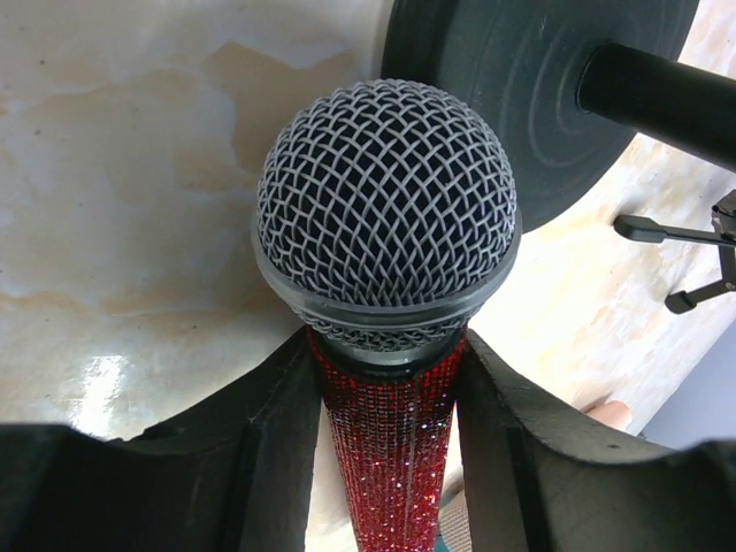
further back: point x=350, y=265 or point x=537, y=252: Point x=537, y=252.
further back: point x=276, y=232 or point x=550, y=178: Point x=550, y=178.
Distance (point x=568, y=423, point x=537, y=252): 14.0 cm.
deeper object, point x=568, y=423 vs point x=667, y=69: Point x=667, y=69.
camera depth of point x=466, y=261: 8.1 cm.
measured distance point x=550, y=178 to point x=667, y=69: 4.4 cm.
